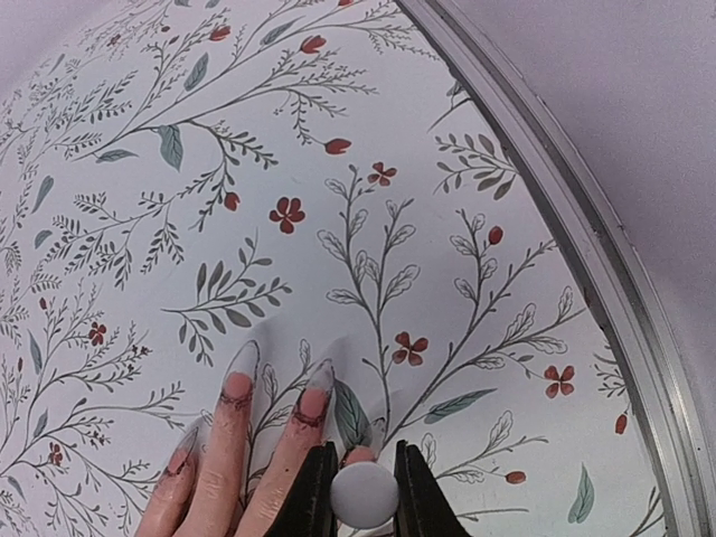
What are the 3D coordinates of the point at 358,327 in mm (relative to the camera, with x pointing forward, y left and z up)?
(151, 0, -24)

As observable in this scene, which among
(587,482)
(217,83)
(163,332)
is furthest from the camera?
(217,83)

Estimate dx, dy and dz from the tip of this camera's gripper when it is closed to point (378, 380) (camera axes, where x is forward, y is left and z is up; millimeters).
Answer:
(52, -6, 7)

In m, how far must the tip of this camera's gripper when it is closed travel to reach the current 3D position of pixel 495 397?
0.07

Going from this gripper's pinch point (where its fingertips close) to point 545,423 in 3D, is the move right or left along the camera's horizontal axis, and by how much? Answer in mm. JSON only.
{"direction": "right", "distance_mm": 72}

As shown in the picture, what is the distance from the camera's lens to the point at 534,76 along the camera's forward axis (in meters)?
0.20

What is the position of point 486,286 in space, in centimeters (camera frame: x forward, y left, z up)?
(14.6, -5.0, -0.8)

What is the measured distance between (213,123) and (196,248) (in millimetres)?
72

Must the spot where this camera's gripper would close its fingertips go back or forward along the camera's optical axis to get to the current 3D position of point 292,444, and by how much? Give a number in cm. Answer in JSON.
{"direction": "forward", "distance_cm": 3.3}

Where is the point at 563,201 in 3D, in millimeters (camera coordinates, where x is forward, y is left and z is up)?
(160, -96, 30)

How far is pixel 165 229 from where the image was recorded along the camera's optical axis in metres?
0.18

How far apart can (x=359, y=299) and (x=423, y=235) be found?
37 millimetres

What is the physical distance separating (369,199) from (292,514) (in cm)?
12.8

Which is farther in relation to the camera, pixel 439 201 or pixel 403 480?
pixel 439 201

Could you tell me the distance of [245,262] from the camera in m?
0.17

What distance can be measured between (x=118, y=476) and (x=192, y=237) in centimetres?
13.6

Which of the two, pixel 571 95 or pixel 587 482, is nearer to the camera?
pixel 587 482

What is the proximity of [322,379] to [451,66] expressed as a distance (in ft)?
0.53

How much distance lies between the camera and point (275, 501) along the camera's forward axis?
11.9 centimetres

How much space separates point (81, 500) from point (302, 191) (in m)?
0.22

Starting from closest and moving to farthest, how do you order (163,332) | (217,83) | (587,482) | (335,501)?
(335,501)
(587,482)
(163,332)
(217,83)

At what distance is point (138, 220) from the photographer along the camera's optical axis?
184mm

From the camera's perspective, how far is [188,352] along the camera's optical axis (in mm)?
162

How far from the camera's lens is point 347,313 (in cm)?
15.3

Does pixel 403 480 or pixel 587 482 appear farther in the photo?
pixel 587 482

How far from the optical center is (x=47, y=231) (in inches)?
7.91

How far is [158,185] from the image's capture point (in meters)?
0.19
